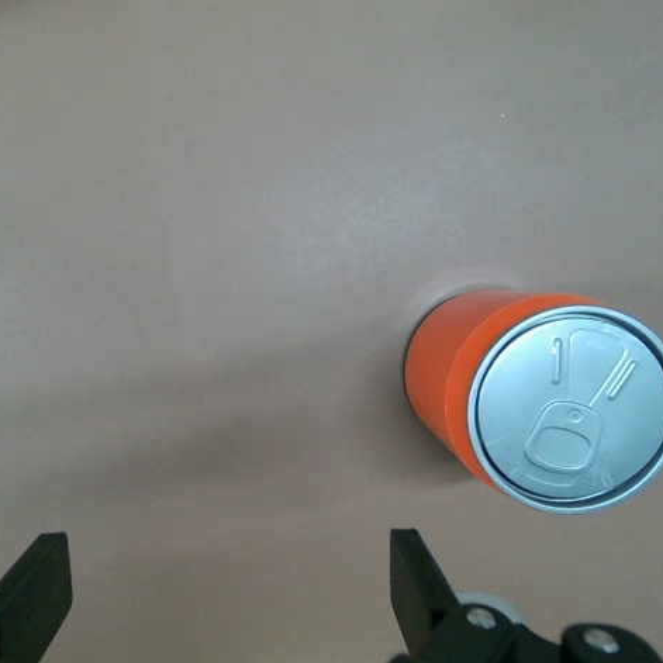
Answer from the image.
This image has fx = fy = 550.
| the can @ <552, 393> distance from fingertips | 349 millimetres |
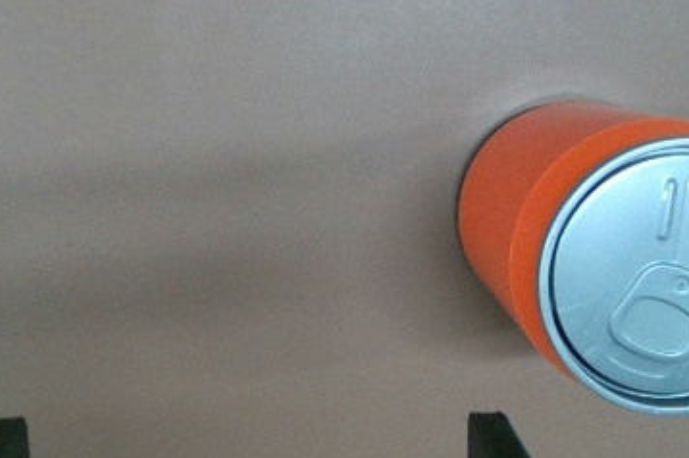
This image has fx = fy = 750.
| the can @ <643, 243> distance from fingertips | 338 millimetres |
